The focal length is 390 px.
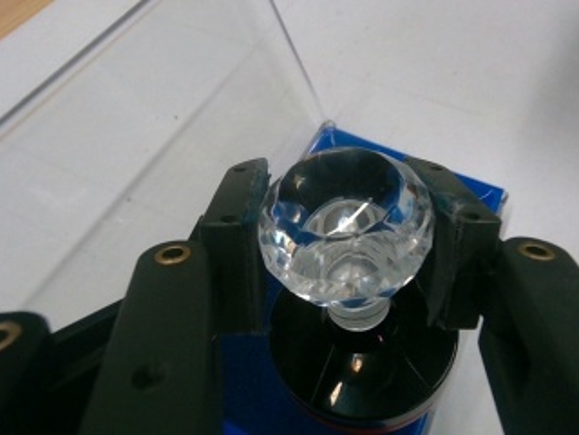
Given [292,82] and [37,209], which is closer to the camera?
[37,209]

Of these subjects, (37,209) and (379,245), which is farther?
(37,209)

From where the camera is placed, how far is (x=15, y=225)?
0.619ft

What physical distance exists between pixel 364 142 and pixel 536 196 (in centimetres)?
8.3

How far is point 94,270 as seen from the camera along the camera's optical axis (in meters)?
0.173

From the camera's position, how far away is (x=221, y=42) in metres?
0.244

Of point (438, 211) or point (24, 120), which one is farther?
point (24, 120)

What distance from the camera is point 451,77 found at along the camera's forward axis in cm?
21.4

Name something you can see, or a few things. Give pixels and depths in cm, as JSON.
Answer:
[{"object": "round stamp", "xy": [357, 361], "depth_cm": 9.2}]

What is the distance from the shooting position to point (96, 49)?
250 millimetres

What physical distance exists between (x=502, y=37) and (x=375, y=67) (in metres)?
0.083

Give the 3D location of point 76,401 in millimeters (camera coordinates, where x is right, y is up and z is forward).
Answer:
(-34, -30, 65)

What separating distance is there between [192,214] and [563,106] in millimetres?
198

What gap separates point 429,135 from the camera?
0.195 m

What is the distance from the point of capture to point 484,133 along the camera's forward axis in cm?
19.3

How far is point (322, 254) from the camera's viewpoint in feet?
0.261

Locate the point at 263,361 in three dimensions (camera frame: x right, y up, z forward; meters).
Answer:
(-0.009, -0.049, 0.134)

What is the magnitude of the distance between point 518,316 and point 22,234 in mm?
201
